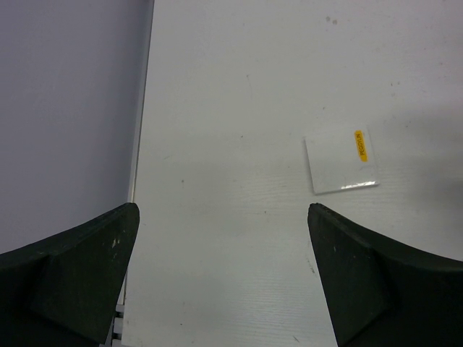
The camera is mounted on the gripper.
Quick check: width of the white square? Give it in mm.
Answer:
74 millimeters
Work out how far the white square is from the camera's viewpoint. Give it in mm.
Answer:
343 millimeters
